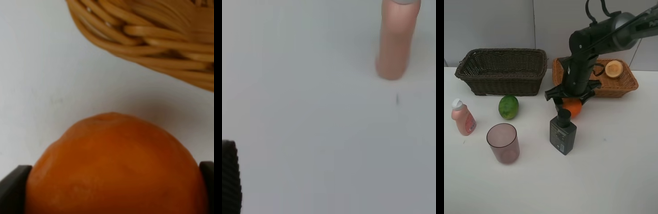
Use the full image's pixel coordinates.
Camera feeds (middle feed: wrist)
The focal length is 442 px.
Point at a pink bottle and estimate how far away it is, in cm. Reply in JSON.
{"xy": [397, 33], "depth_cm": 37.4}
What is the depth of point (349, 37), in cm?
46.2
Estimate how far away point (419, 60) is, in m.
0.451
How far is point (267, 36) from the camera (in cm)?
45.6
